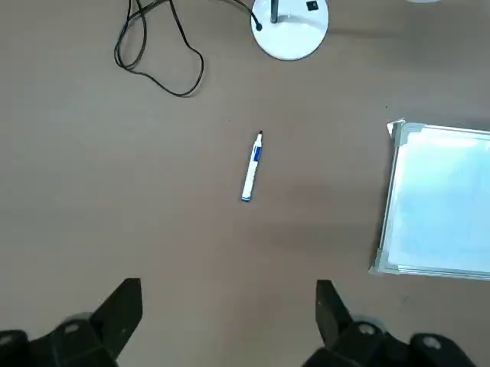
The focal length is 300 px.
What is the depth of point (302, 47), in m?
0.533
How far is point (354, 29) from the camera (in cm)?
54.0
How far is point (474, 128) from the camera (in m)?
0.565
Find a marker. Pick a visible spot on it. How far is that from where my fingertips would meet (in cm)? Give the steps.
Where the fingertips would meet: at (230, 284), depth ≈ 15.6 cm
Marker: at (252, 165), depth ≈ 55.5 cm
Ahead = object depth - fingertip depth = 55.5 - 15.6 = 39.9 cm
Right of the fingertips ≈ 1.9 cm
Down from the fingertips ≈ -9.2 cm
Total distance = sqrt(ahead^2 + right^2 + down^2) = sqrt(39.9^2 + 1.9^2 + (-9.2)^2) = 41.0 cm
